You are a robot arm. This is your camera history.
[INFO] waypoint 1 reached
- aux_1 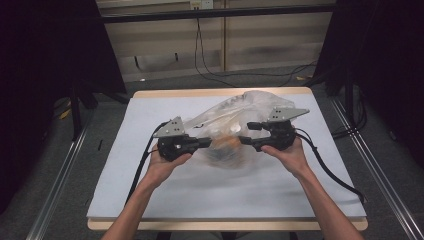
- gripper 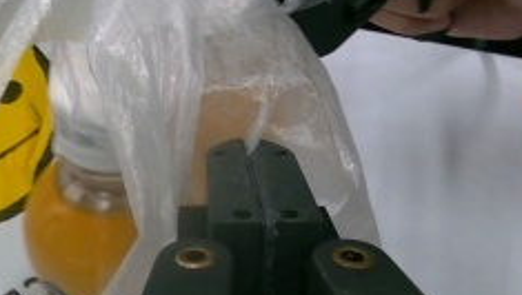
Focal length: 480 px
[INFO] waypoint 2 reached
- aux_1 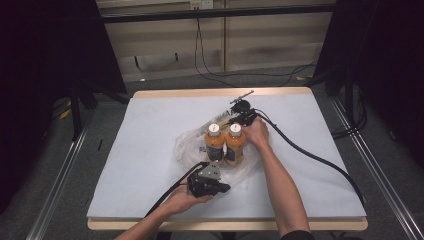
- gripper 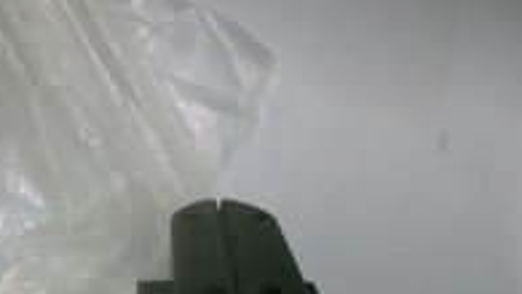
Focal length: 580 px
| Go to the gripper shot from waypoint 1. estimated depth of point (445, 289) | 11 inches. |
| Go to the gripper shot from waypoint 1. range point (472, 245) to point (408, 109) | 5 inches. |
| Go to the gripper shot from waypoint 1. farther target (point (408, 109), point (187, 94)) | Point (408, 109). |
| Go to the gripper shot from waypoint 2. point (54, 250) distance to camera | 4 inches. |
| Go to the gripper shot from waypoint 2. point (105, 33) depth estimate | 6 inches. |
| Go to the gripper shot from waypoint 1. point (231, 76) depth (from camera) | 5 inches. |
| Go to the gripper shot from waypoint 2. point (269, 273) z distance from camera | 3 inches. |
